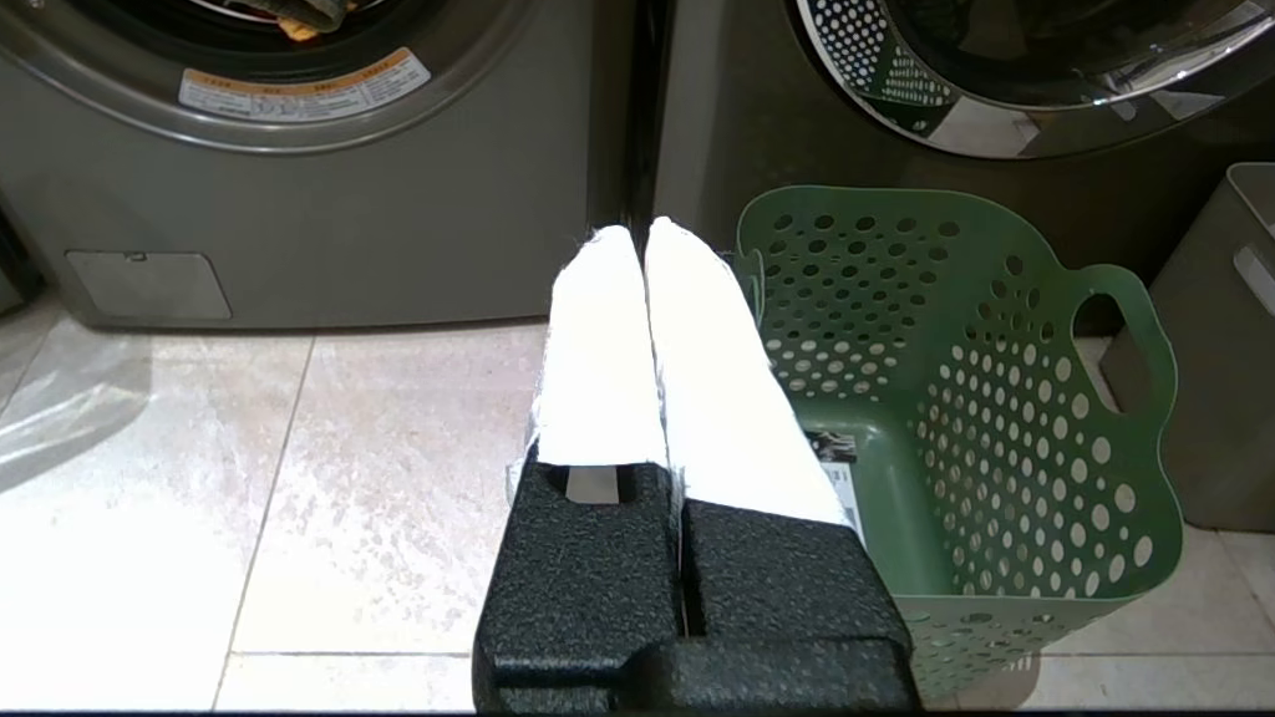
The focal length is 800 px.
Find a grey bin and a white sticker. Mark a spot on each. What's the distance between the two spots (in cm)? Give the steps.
Grey bin: at (1265, 437), depth ≈ 73.7 cm
White sticker: at (336, 97), depth ≈ 78.3 cm
Gap in the image plane ≈ 93.8 cm
Depth gap = 78.3 - 73.7 = 4.6 cm
Total distance = sqrt(gap in the image plane^2 + depth gap^2) = sqrt(93.8^2 + 4.6^2) = 93.9 cm
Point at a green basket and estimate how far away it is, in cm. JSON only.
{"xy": [917, 296], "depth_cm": 80.1}
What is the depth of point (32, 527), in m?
0.82
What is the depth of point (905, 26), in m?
0.69
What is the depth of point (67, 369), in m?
0.97
